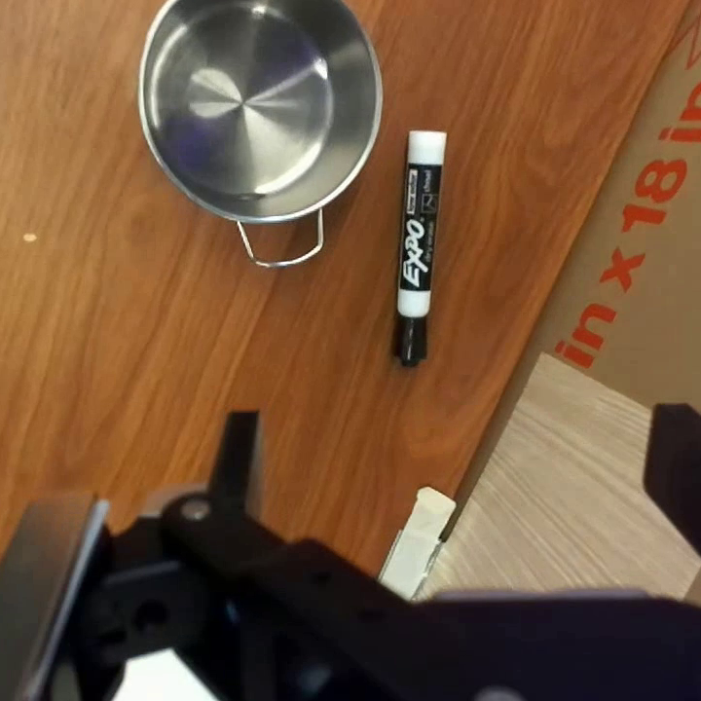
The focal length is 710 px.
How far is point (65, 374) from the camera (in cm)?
34.9
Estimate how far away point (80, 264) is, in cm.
33.6
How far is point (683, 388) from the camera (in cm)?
31.1
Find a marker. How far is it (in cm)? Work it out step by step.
Pixel: (418, 243)
Opposite edges: (406, 366), (428, 131)
Span in the image = sqrt((428 - 406)^2 + (366 - 131)^2) = 236 px
Actual span: about 11.8 cm
Distance = focal length * actual span / span in the image = 710 * 11.8 / 236 = 35.5 cm
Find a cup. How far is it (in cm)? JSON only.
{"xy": [348, 117], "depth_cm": 32.2}
